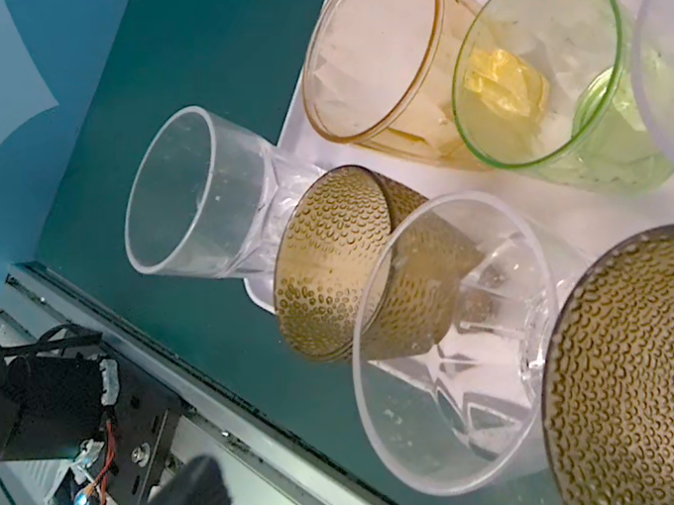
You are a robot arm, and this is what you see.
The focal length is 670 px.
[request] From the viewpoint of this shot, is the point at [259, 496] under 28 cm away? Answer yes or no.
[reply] No.
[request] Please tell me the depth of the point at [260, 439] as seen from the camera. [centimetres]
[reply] Around 43.8 cm.
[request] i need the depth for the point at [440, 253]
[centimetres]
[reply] Around 25.0 cm.
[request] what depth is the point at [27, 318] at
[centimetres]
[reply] Around 76.3 cm.
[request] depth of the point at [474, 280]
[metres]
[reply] Around 0.263 m.
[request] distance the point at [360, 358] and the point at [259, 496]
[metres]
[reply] Around 0.211 m.
